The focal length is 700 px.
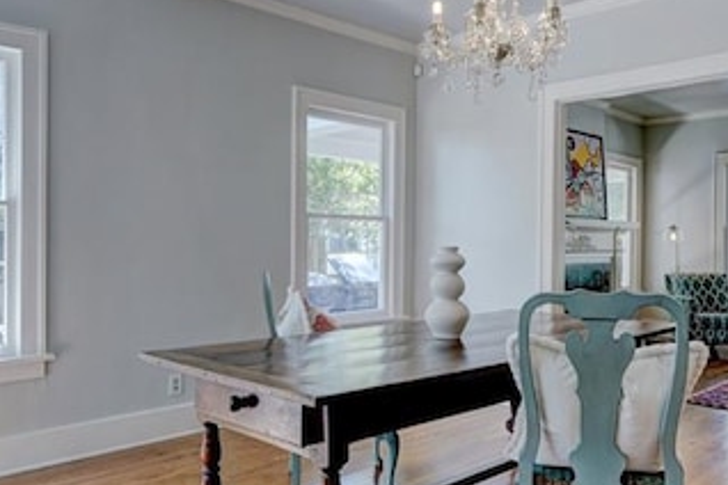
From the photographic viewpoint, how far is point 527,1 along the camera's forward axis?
4.48 meters

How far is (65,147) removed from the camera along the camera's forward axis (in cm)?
375

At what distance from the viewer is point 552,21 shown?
2749 mm

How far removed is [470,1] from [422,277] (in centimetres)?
214

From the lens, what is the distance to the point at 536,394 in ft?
6.89

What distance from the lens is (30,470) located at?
3568mm

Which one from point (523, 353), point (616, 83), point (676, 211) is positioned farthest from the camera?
point (676, 211)

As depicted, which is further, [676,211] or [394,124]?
[676,211]

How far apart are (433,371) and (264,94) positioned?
2942 mm

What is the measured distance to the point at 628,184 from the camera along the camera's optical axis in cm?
809

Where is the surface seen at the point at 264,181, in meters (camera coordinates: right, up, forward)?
(-0.64, 0.39, 4.59)

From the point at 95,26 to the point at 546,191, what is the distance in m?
2.93

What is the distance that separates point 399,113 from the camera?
215 inches

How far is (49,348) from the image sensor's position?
3705 millimetres

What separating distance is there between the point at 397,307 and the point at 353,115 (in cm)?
151

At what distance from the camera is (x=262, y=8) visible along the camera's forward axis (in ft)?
15.0

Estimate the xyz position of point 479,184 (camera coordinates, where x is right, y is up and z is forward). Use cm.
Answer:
(86, 43, 514)

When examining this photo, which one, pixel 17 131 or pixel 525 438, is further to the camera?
pixel 17 131

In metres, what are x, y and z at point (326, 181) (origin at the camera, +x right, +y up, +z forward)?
(-0.26, 0.43, 5.06)

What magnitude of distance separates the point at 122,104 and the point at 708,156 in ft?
21.5

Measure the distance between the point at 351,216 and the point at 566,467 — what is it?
10.7 feet

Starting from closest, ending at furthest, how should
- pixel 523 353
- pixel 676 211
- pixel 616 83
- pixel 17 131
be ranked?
pixel 523 353
pixel 17 131
pixel 616 83
pixel 676 211
